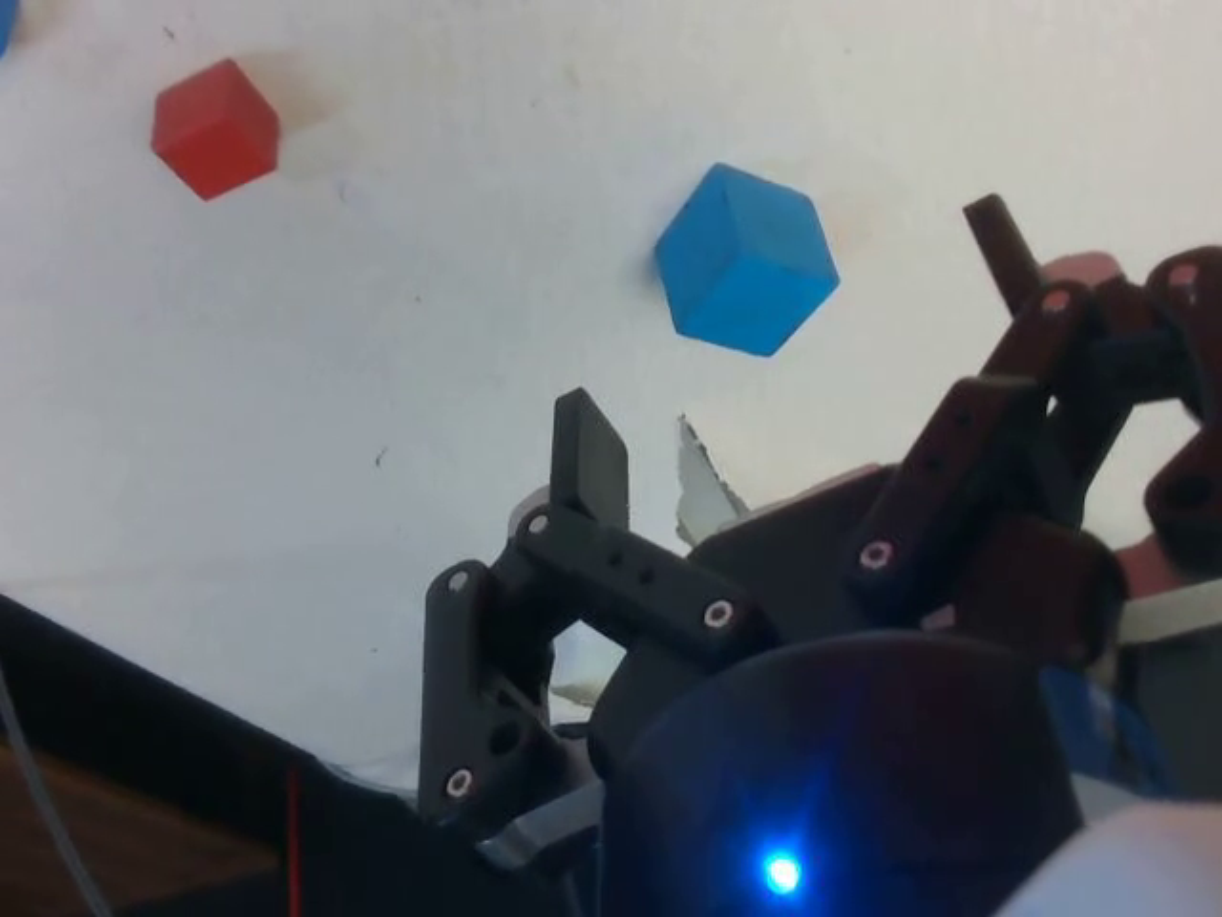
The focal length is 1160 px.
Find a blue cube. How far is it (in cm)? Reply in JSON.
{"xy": [745, 260], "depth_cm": 44.0}
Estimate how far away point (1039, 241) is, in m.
0.535
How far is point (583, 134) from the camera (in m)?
0.441
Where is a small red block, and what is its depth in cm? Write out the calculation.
Pixel: (216, 128)
Endpoints: (161, 158), (270, 104)
Apparent span = sqrt((270 - 161)**2 + (158 - 104)**2) = 122 px
Actual span ~ 4.3 cm
Depth = focal length * actual span / apparent span = 1160 * 4.3 / 122 = 40.9 cm
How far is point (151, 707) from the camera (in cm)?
105.8
